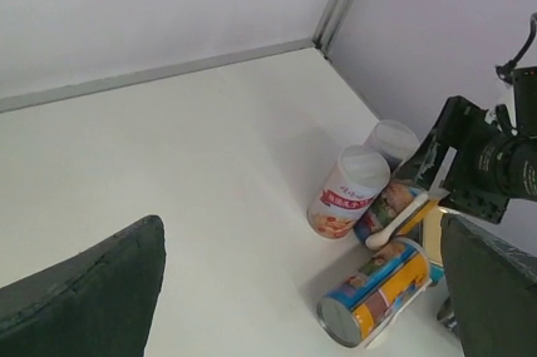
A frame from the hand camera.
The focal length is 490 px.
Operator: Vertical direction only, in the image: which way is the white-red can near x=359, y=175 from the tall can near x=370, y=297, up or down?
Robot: Up
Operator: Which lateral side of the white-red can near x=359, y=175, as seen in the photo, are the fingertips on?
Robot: Left
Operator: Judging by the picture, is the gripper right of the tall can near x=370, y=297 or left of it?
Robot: Left
